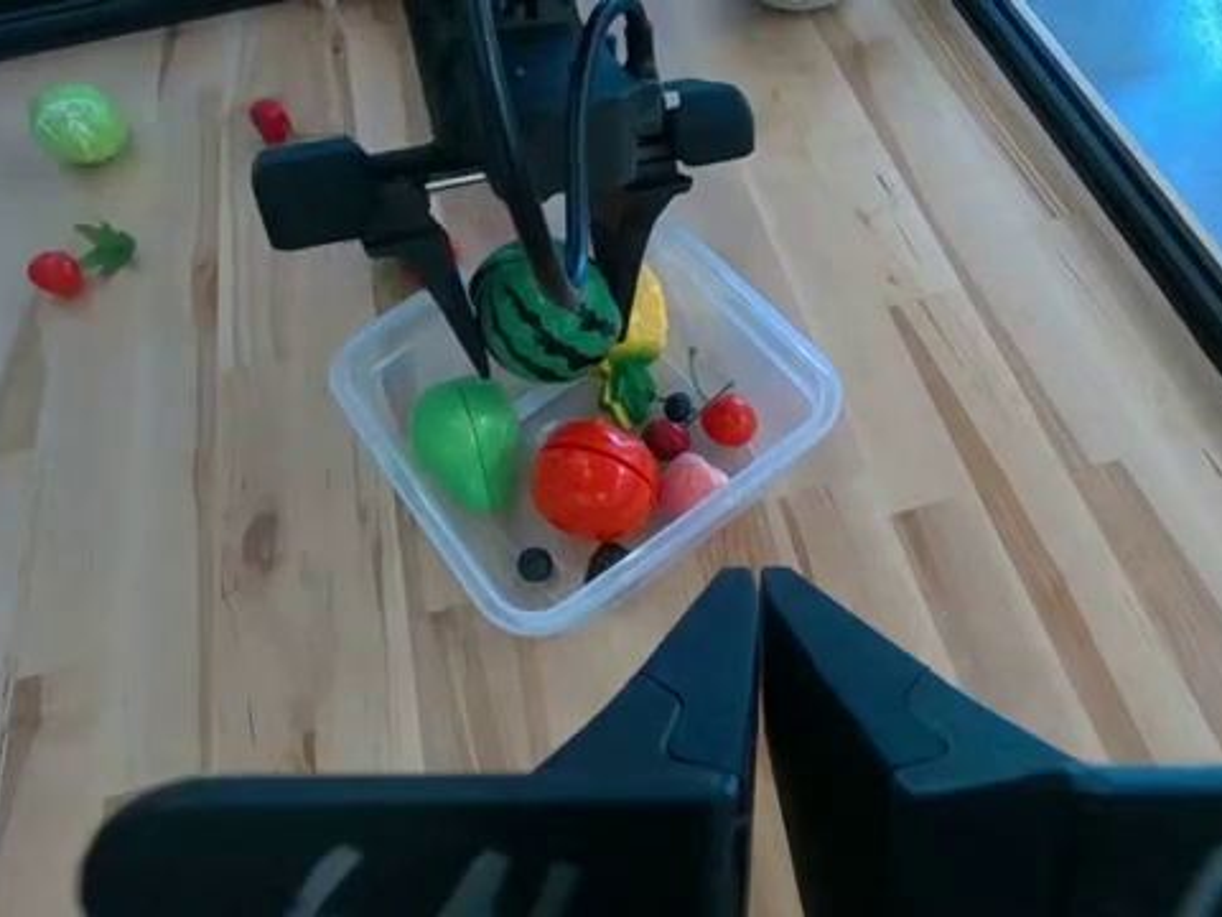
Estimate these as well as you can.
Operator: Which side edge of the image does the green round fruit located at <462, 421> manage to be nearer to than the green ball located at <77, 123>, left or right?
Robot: right
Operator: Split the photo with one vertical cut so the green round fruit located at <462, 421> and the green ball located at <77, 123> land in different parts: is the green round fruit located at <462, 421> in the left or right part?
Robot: right
